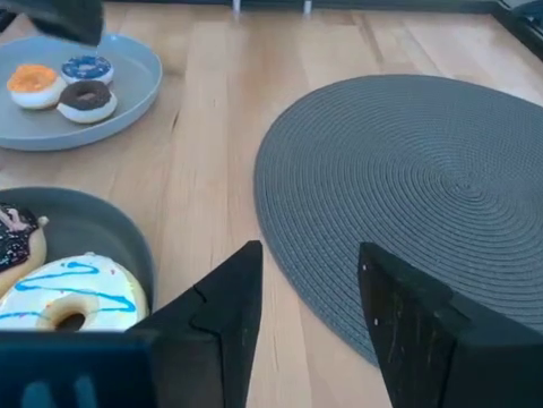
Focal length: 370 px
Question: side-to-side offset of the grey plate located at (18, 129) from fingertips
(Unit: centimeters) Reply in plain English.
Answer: From here, 24.5 cm to the left.

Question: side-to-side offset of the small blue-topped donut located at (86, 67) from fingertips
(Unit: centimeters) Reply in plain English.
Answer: From here, 20.6 cm to the left.

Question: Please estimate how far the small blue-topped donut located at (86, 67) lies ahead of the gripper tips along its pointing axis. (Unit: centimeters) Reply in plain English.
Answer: 30.3 cm along the approach axis.

